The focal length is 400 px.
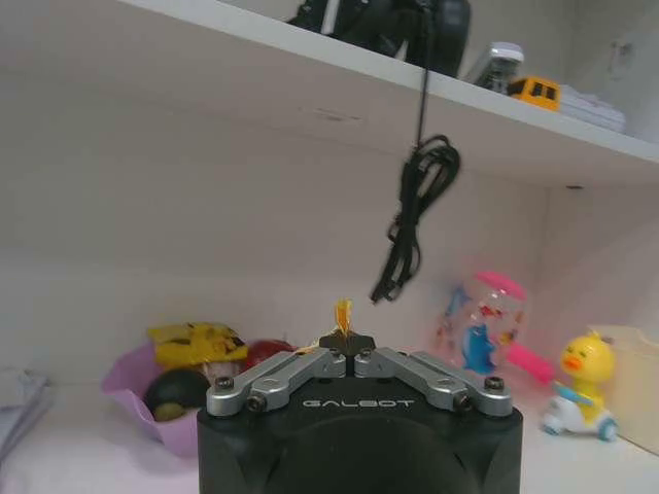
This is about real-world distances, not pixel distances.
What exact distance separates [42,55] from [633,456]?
2.317 ft

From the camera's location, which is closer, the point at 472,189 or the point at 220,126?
the point at 220,126

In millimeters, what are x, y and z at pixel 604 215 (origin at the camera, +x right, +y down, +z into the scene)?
(435, -53, 621)

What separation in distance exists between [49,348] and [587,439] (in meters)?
0.62

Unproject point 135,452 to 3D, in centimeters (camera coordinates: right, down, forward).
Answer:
(-16.2, 17.4, 34.1)

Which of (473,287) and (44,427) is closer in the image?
(44,427)

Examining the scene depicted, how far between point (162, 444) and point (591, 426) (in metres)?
0.47

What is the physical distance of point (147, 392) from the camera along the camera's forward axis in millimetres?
349

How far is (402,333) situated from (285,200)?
27.4 centimetres

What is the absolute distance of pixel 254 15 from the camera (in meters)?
0.26

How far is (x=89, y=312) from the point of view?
44.8 cm

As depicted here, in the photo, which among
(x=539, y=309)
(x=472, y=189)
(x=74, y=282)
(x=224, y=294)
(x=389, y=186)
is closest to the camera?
(x=74, y=282)

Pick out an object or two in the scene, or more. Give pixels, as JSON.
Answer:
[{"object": "black cable", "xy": [412, 220]}]

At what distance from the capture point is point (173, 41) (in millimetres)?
275

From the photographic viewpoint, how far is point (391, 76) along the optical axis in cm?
30.1

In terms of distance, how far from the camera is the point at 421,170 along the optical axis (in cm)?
27.5

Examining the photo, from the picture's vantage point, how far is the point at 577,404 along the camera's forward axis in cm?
46.8

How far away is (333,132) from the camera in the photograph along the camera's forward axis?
486mm
